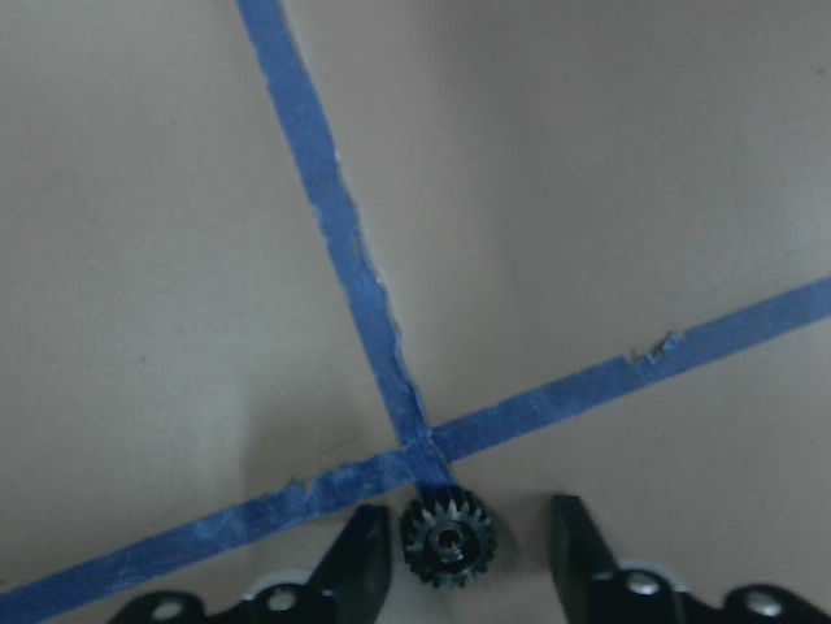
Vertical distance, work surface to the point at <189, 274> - 0.0 inches.
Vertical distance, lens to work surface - 5.6 inches.
